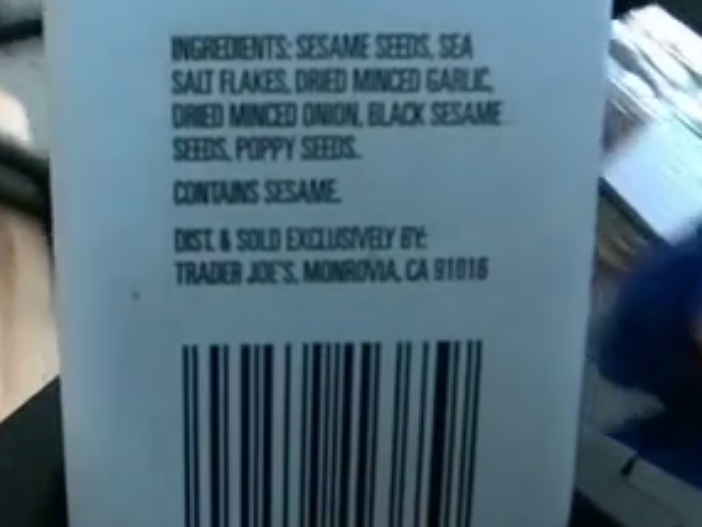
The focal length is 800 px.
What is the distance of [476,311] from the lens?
6.4cm

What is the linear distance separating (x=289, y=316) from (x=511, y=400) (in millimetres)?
19

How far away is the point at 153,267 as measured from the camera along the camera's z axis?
5.8cm

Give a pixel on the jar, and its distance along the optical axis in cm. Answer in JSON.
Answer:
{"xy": [331, 247], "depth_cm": 6.1}

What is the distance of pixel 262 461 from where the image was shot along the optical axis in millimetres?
62

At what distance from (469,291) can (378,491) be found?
1.7 cm

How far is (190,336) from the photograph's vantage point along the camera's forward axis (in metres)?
0.060

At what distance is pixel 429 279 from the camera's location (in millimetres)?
63

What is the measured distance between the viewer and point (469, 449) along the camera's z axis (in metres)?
0.066

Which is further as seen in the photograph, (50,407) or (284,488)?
(50,407)

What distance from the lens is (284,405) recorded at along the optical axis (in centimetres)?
6.2

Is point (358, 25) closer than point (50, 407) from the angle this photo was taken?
Yes

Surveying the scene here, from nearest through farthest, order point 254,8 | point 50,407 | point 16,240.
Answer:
1. point 254,8
2. point 50,407
3. point 16,240

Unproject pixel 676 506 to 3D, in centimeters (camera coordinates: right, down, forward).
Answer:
(2.6, 2.0, 7.2)

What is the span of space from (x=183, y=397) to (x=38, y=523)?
0.018m

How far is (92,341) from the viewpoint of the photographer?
0.194 feet

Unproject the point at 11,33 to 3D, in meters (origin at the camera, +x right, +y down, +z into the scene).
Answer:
(-0.231, -0.158, 0.509)
